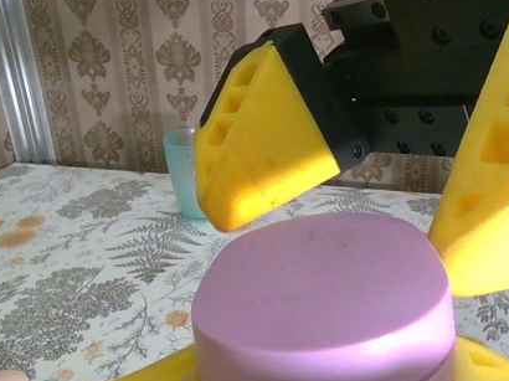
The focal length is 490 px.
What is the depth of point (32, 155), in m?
0.775
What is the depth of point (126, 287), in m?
0.448
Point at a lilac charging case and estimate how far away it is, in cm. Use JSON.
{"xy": [324, 330], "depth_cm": 5.9}
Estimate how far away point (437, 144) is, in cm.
18.3
